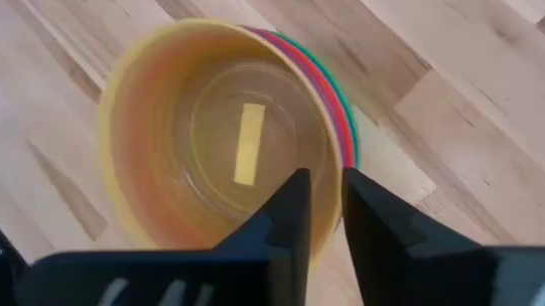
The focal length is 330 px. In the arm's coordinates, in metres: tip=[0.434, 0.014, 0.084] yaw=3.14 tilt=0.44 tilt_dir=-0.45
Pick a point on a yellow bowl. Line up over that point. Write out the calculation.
Yellow bowl: pixel (215, 119)
Going straight down, the gripper lands at: (377, 133)
Gap right in the picture ≈ -0.068 m
Gap up in the picture ≈ 0.012 m
Picture right, in the arm's axes = (cos(yaw), sin(yaw)) = (cos(3.14), sin(3.14)) = (-1.000, 0.002)
Picture up, in the arm's axes = (-sin(yaw), cos(yaw)) = (-0.002, -1.000)
Move = gap right · picture right + gap up · picture up = -0.068 · (-1.000, 0.002) + 0.012 · (-0.002, -1.000) = (0.068, -0.012) m
Target = tip + move = (0.434, 0.014) + (0.068, -0.012) = (0.502, 0.002) m
Length of the move = √(0.068² + (-0.012)²) = 0.069 m
Lined up before the move (within 0.02 m)? 0.069 ≥ 0.02, so no
